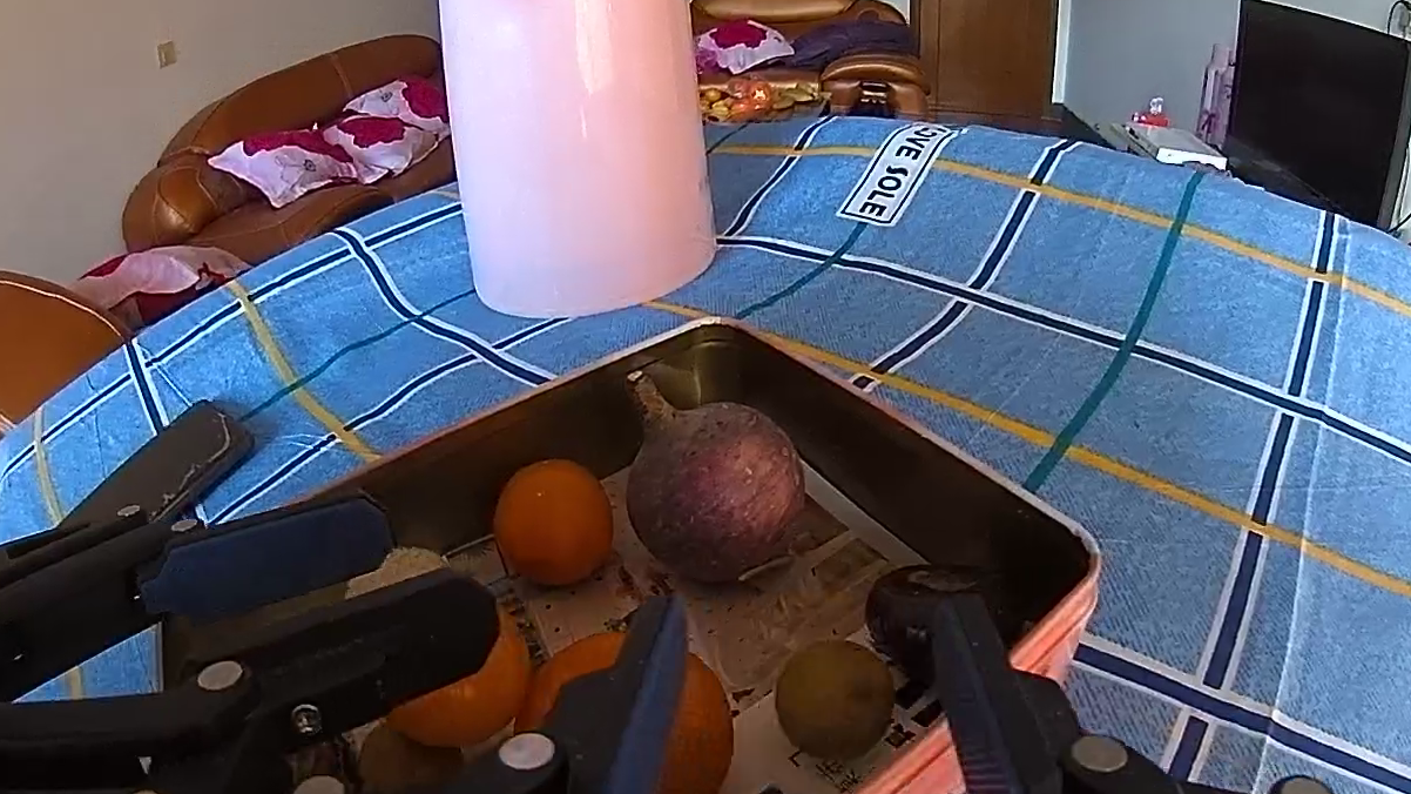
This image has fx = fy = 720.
To grasp the brown fruit at pixel column 715, row 479, the gripper must open about 1.8 inches.
Looking at the brown fruit at pixel column 715, row 479 and the pink container at pixel column 572, row 87, the one further back is the pink container.
